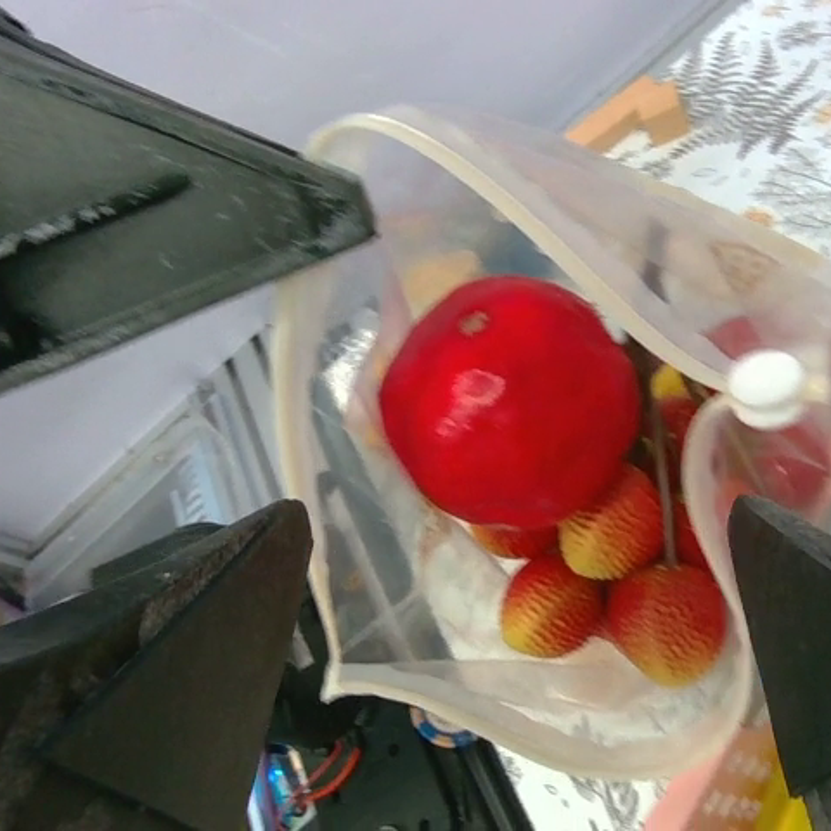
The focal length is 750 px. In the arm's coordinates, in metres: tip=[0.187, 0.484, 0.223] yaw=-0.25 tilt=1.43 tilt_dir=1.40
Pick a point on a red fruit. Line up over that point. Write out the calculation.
Red fruit: pixel (511, 407)
Spot straight below the gripper: (676, 632)
Error right in the image: about -0.015 m
Error up in the image: about 0.043 m
Image right, in the arm's axes = (cos(yaw), sin(yaw)) = (cos(-0.25), sin(-0.25)) = (0.969, -0.247)
Image up, in the arm's axes = (-sin(yaw), cos(yaw)) = (0.247, 0.969)
Move = error right * image right + error up * image up = -0.015 * (0.969, -0.247) + 0.043 * (0.247, 0.969) = (-0.004, 0.045) m
Target = tip + move = (0.187, 0.484) + (-0.004, 0.045) = (0.183, 0.529) m
Distance to move = sqrt((-0.004)^2 + 0.045^2) = 0.045 m
Already lined up (within 0.02 m)? 0.045 >= 0.02, so no
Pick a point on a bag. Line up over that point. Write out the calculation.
Bag: pixel (496, 199)
Spot straight below the gripper: (676, 632)
Error right in the image: about 0.008 m (as if seen from straight overhead; perspective puts the point's pixel left of the landing spot)
Error up in the image: about 0.060 m
Image right, in the arm's axes = (cos(yaw), sin(yaw)) = (cos(-0.25), sin(-0.25)) = (0.969, -0.247)
Image up, in the arm's axes = (-sin(yaw), cos(yaw)) = (0.247, 0.969)
Move = error right * image right + error up * image up = 0.008 * (0.969, -0.247) + 0.060 * (0.247, 0.969) = (0.023, 0.056) m
Target = tip + move = (0.187, 0.484) + (0.023, 0.056) = (0.210, 0.540) m
Distance to move = sqrt(0.023^2 + 0.056^2) = 0.061 m
Already lined up (within 0.02 m)? 0.061 >= 0.02, so no
